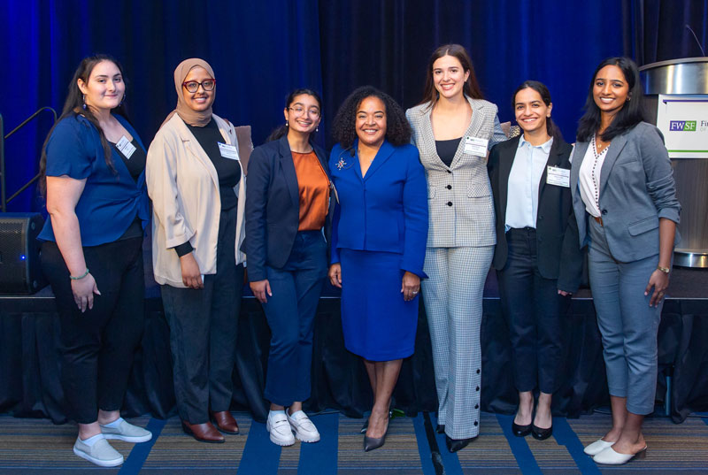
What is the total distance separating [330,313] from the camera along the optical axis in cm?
286

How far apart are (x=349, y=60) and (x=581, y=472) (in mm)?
3402

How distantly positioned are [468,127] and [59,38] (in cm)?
358

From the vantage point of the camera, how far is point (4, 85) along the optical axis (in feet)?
15.5

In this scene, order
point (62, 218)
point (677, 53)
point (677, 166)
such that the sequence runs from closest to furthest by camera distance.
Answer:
1. point (62, 218)
2. point (677, 166)
3. point (677, 53)

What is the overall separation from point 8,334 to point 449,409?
1.99m

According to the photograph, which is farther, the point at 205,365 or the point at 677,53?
the point at 677,53

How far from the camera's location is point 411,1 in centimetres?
475

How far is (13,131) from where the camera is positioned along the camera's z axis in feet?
13.4

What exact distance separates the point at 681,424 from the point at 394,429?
1321 mm

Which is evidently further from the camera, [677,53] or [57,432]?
[677,53]

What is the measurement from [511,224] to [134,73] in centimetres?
339

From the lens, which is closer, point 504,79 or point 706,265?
point 706,265

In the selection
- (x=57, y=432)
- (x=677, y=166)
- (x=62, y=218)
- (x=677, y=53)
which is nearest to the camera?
(x=62, y=218)

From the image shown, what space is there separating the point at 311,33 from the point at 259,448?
3157mm

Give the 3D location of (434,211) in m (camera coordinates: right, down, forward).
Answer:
(0.32, -0.10, 2.45)

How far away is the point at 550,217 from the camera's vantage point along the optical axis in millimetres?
2426

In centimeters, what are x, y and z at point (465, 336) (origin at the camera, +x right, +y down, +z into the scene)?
(45, 40, 250)

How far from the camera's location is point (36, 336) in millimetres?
2783

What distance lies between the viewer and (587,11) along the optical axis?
4.76m

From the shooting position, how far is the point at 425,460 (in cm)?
249

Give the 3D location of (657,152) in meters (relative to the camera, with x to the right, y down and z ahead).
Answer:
(1.11, -0.31, 2.25)

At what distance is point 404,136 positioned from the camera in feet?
7.86
